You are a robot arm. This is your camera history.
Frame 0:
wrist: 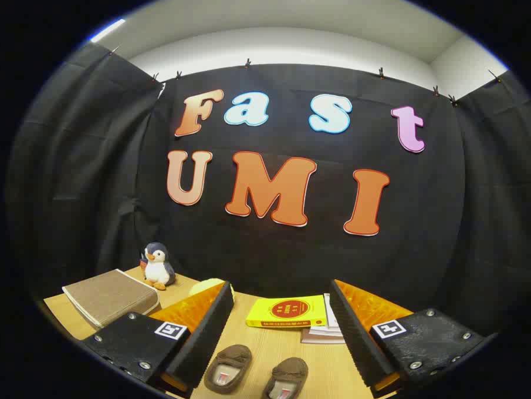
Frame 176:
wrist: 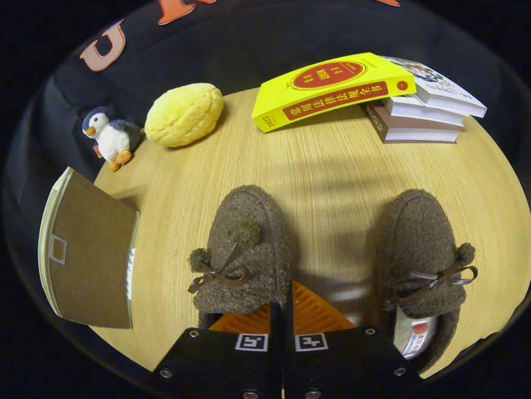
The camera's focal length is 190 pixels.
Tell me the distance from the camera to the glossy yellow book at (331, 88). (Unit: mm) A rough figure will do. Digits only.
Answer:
222
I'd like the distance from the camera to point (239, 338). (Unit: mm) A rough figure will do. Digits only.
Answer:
64
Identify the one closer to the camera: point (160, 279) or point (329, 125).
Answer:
point (160, 279)
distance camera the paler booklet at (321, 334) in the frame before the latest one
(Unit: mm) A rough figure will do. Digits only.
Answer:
452
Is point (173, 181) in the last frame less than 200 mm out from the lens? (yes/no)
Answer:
no
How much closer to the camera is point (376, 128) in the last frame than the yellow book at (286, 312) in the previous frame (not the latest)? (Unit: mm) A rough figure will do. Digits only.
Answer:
299
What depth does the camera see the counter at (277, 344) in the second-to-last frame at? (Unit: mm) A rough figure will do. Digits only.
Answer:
434
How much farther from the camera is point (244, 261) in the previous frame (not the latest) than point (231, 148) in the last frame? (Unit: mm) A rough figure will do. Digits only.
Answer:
549
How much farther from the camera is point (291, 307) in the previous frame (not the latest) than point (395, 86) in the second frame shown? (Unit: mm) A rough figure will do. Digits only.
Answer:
391
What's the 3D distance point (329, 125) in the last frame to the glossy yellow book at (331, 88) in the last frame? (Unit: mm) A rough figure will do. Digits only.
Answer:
79
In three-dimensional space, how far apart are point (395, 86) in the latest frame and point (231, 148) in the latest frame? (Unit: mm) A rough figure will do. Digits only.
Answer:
299
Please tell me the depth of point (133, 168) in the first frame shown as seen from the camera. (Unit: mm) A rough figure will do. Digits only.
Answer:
1110
